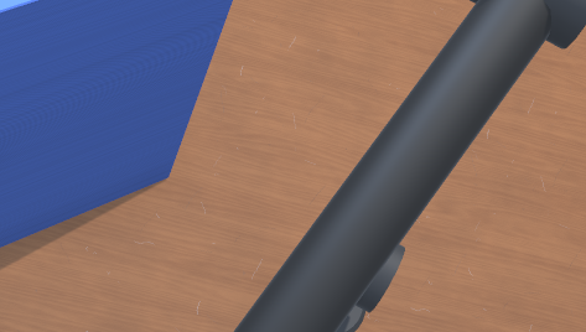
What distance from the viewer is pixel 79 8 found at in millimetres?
692

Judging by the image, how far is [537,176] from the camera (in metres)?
1.133

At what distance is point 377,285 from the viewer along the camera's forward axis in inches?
34.41

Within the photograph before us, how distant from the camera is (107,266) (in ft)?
3.155

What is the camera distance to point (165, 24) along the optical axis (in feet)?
2.530

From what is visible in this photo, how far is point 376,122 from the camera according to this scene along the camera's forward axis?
3.654ft

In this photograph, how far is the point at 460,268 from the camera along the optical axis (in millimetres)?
1057

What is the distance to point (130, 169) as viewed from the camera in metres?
0.953

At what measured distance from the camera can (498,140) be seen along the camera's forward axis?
1143 millimetres
